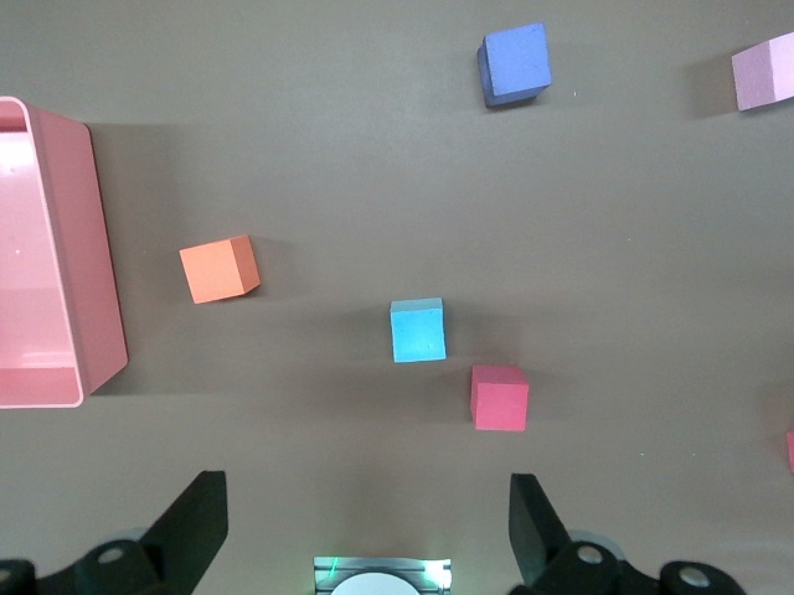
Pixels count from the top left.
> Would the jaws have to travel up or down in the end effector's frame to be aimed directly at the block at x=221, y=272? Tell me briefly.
It's up in the gripper's frame.
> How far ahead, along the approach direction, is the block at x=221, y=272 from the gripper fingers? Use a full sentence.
The along-axis distance from the fingertips to the block at x=221, y=272 works out to 369 millimetres.
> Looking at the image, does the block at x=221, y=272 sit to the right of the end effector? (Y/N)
N
